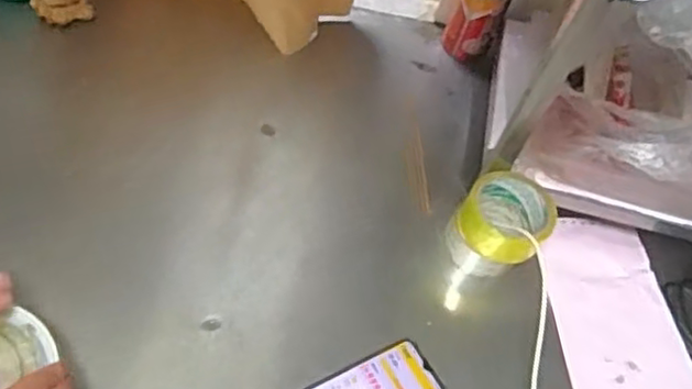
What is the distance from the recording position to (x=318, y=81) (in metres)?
0.984

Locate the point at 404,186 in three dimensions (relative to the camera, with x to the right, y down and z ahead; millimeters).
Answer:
(74, -11, 909)

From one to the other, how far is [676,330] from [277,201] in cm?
48.8

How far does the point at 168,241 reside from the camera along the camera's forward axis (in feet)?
2.628

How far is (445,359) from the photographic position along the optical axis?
794 mm

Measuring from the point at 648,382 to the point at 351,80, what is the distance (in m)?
0.526

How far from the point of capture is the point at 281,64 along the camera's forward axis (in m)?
0.988

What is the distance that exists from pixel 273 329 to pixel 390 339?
131mm

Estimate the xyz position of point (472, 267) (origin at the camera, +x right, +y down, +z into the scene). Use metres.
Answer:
(0.146, 0.085, 0.834)

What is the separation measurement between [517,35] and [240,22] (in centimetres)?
39.9

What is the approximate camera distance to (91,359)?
714 mm

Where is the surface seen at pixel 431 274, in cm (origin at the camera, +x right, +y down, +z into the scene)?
(10.1, 9.6, 85.2)

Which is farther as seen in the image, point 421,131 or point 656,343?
point 421,131

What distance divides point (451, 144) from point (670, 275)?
308 millimetres

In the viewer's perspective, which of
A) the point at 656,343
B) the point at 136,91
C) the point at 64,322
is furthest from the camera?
the point at 136,91

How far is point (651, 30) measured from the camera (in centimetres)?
56.5

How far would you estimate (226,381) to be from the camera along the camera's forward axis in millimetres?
720

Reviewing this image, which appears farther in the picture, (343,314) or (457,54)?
(457,54)

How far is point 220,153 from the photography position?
34.67 inches

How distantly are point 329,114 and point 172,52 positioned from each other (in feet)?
0.817

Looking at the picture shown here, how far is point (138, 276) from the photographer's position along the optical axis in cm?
77.2

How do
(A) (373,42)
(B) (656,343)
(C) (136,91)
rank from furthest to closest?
(A) (373,42) > (C) (136,91) > (B) (656,343)

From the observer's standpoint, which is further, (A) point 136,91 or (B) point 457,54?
(B) point 457,54
